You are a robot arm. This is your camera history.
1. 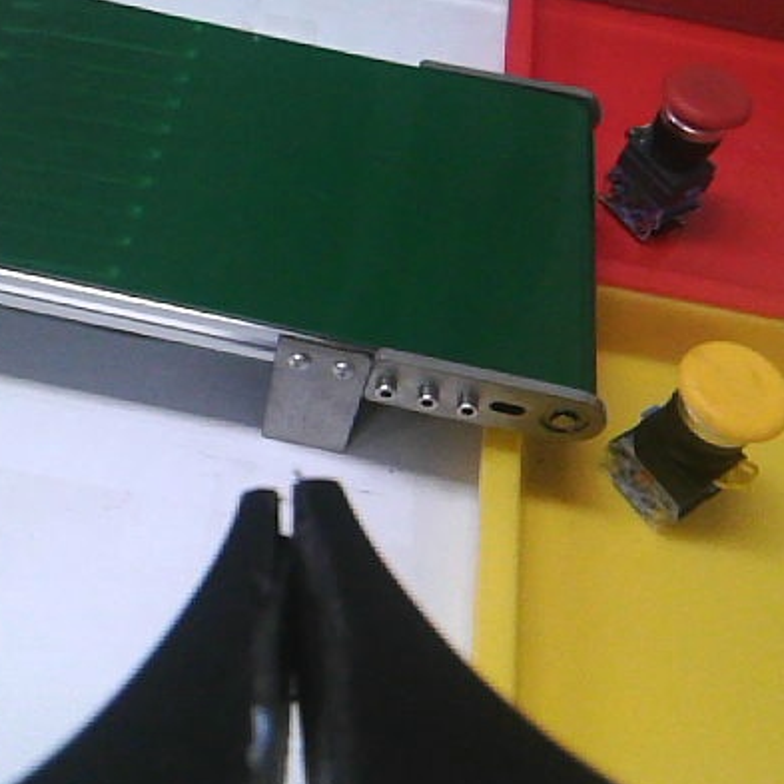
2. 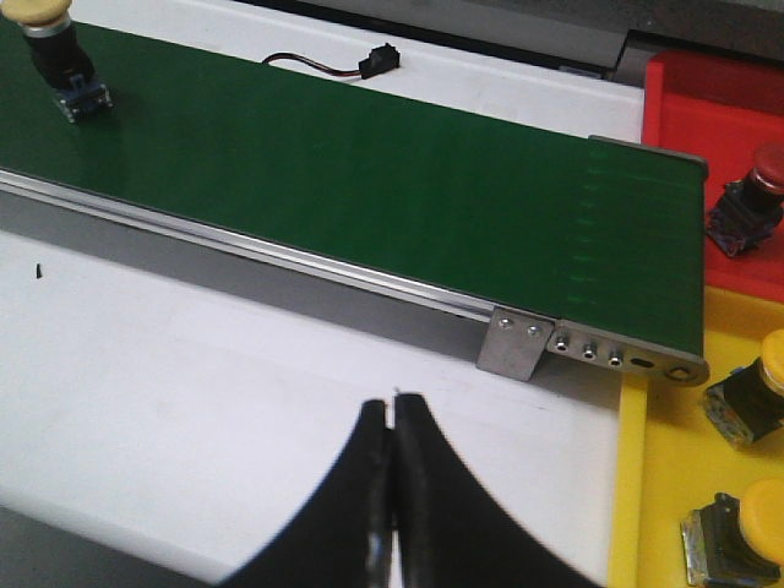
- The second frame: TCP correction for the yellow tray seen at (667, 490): 15.2cm right; 15.9cm down
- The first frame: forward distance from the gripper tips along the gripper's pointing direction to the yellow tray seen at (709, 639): 19.2cm
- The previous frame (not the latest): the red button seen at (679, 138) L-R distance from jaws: 16.4cm right
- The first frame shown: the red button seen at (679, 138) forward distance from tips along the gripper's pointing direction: 32.3cm
